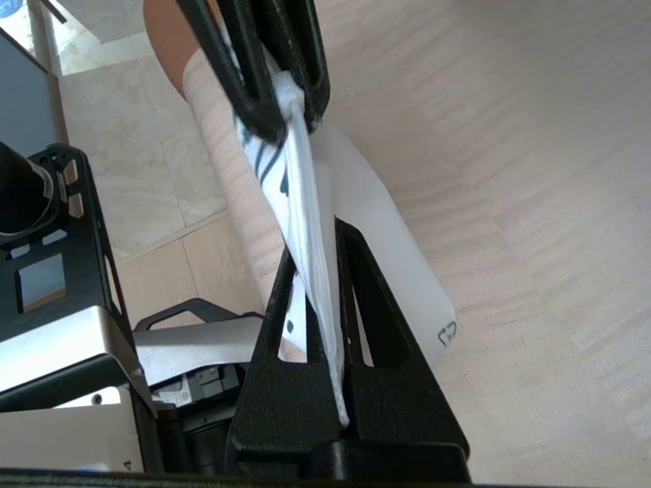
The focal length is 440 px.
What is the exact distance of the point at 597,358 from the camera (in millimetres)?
200

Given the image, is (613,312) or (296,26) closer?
(296,26)

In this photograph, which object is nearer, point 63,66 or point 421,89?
point 421,89

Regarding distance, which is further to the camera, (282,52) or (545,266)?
(545,266)

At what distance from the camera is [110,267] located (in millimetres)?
483

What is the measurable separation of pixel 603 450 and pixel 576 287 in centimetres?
6.9

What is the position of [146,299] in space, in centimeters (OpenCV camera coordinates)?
(-47.8, 14.8, 112.9)

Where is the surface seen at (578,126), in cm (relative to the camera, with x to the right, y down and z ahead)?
(13.2, -6.2, 24.2)

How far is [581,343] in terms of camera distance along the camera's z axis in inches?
8.00

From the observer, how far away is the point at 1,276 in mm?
469

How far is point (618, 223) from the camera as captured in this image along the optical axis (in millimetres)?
221

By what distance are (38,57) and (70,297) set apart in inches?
56.80

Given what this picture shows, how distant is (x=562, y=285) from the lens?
215 mm

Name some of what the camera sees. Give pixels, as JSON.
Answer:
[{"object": "bag", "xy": [300, 183]}]

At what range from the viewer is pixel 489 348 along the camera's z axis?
20.8 cm

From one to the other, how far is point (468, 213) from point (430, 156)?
0.040m

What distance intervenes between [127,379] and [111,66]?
4.628 feet

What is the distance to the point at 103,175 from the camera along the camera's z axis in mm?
1318
